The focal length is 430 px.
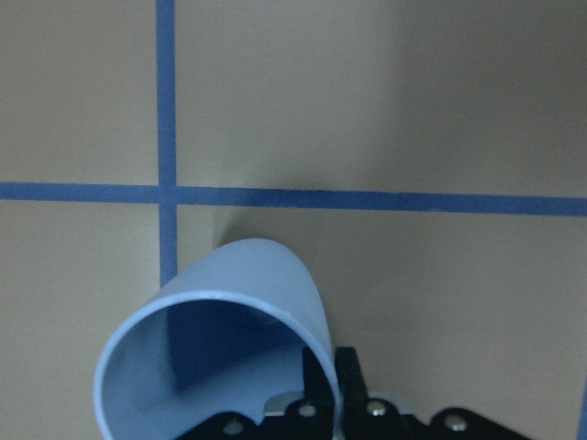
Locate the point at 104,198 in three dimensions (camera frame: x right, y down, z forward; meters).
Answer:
(-0.105, -0.013, 0.233)

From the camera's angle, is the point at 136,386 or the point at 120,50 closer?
the point at 136,386

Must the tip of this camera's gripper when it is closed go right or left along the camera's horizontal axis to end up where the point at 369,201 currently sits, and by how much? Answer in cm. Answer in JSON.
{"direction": "right", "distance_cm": 2.6}

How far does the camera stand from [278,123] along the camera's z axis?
0.727ft

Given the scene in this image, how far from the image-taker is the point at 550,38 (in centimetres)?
20.9

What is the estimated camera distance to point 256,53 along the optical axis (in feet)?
0.712

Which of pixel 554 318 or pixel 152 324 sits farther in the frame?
pixel 554 318

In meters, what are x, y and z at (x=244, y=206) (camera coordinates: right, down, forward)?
(-0.028, -0.008, 0.230)

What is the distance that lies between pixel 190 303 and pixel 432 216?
5.24 inches

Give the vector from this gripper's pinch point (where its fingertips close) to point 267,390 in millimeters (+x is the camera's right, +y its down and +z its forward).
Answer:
(-25, 16, 26)

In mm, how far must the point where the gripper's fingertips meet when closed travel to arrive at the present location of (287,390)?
34

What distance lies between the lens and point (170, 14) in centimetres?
21.6

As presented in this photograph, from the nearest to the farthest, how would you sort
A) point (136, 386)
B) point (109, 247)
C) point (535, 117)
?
point (136, 386) → point (535, 117) → point (109, 247)

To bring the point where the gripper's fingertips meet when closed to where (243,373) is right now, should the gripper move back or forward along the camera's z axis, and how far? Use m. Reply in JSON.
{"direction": "forward", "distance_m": 0.039}

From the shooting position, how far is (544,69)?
211mm

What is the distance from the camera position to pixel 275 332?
0.763 ft

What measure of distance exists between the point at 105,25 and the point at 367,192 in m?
0.161

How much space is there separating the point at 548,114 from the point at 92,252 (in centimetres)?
25.4

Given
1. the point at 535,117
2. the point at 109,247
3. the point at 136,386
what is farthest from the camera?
the point at 109,247

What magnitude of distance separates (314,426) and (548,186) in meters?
0.183

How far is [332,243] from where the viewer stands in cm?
23.1

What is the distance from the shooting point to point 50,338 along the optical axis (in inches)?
9.80

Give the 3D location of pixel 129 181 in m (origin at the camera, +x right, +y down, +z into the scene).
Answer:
(-0.090, -0.022, 0.231)

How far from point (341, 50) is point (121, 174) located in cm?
13.3

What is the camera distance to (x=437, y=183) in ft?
0.730

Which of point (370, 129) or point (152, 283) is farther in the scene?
point (152, 283)

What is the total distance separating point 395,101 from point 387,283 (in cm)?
9.7
